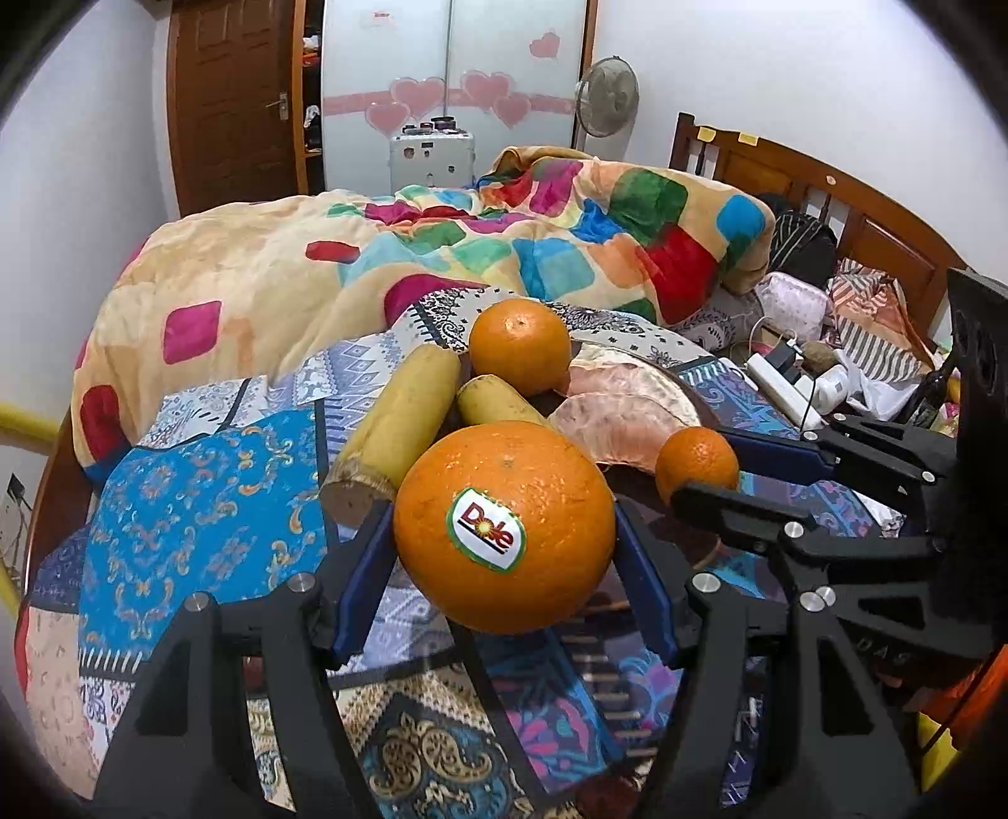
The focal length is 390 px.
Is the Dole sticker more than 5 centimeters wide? no
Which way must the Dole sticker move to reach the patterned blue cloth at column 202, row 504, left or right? left
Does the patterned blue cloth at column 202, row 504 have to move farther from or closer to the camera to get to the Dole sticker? closer
